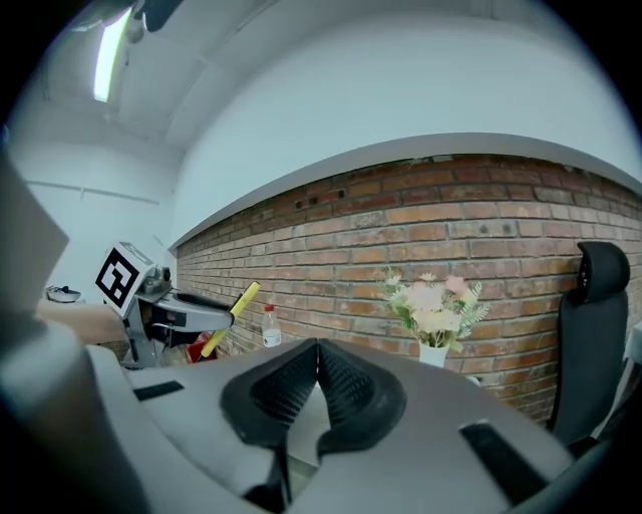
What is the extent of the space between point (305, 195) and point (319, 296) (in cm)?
40.7

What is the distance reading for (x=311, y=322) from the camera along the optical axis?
0.549 meters

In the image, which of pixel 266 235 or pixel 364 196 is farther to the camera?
pixel 266 235

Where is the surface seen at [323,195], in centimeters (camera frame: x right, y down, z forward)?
(0.7, -24.3, 55.4)

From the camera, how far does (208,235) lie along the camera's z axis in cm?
105.7

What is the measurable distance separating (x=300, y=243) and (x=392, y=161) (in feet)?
1.424

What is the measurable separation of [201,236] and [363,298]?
4.691 feet

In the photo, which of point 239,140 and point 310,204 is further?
point 239,140

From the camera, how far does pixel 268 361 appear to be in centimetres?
7.1

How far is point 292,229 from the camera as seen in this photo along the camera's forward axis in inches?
24.33

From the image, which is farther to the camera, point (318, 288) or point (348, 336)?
point (318, 288)

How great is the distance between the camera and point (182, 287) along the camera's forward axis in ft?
4.798

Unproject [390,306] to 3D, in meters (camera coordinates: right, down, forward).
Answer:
(0.207, 0.144, 0.421)

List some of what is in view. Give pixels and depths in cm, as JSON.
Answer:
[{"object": "knife", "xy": [242, 300], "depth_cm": 19.5}]

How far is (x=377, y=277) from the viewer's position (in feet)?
1.464

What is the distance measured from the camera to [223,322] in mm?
170

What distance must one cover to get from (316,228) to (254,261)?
383 millimetres

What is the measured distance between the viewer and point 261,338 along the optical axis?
2.238 ft
